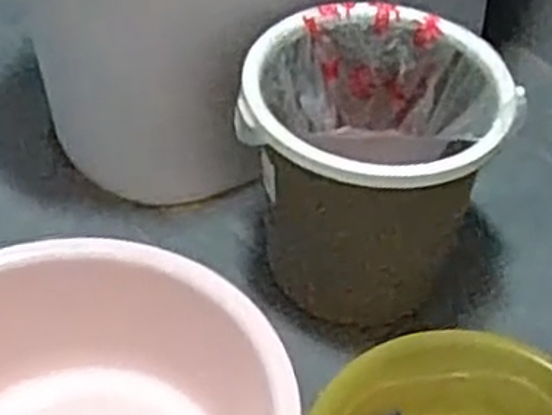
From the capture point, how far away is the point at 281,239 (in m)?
1.033

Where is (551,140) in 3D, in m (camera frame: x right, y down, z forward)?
(0.359, -0.088, 1.211)

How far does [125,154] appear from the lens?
109.0 centimetres

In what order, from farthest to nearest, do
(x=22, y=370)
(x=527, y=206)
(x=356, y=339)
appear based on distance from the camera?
1. (x=527, y=206)
2. (x=356, y=339)
3. (x=22, y=370)

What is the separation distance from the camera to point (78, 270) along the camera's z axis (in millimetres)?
880

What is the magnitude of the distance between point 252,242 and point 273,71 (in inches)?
9.14

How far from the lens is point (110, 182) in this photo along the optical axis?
1.109 metres

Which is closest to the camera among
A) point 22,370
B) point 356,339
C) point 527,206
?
point 22,370

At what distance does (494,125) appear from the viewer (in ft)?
2.809

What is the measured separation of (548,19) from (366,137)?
20.04 inches

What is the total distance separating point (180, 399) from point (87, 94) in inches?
14.46

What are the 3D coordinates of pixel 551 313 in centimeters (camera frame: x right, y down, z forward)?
(30.4, 11.6, 102.0)

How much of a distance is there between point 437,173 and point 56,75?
459 millimetres

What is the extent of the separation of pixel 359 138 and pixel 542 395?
0.298 metres

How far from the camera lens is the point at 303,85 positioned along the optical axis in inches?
38.68

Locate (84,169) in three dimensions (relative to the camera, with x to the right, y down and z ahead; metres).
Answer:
(-0.224, -0.044, 1.126)

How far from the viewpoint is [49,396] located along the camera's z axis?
88.9 cm

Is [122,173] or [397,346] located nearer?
[397,346]

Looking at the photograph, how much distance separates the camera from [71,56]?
104.3 centimetres

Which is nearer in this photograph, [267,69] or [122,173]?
[267,69]

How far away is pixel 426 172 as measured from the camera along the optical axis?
0.862m

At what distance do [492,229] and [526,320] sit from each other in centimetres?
14.2
